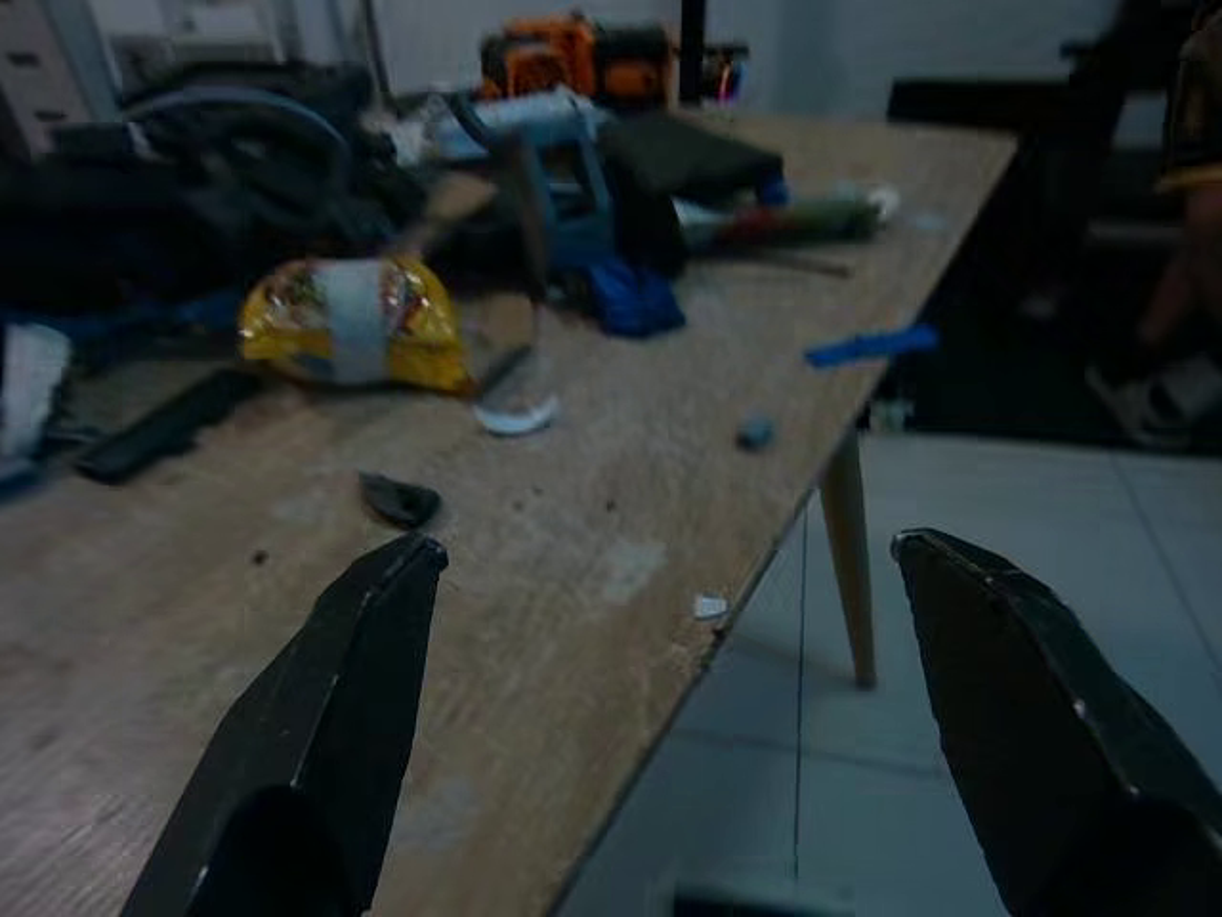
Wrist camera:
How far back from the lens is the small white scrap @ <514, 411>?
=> 376 millimeters
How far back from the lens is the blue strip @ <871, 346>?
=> 400 millimeters
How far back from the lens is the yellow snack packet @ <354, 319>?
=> 363 millimeters
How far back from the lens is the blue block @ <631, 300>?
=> 426 millimeters
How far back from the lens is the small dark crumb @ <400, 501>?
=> 313 millimeters
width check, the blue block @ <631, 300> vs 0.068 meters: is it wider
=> no
